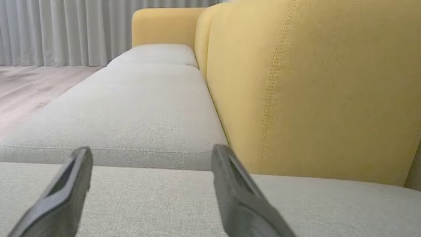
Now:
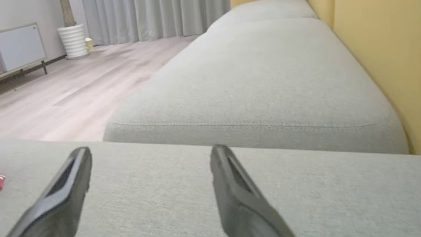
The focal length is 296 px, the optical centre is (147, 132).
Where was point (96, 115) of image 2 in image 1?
out of view
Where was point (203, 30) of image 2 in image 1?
[106, 64]
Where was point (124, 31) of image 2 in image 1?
[28, 54]
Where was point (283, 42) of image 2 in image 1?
[162, 84]
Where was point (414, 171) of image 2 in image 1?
[212, 180]
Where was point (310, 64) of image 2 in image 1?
[176, 104]
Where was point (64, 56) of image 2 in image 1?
out of view
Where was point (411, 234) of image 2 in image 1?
[192, 216]
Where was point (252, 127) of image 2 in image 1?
[124, 152]
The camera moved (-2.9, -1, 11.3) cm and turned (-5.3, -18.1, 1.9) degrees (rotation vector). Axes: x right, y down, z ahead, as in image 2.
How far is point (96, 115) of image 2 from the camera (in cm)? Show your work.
Match in image 1: out of view, so can't triangulate
Depth ≈ 164.8 cm
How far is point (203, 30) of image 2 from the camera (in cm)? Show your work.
Match in image 1: (106, 64)
Lens distortion: small
With the camera's turn undone = (106, 64) rotated by (5.3, 18.1, -1.9) degrees = (198, 34)
Parallax in x = 198 − 203 = -5 px, too small to triangulate
Depth ≈ 359.0 cm
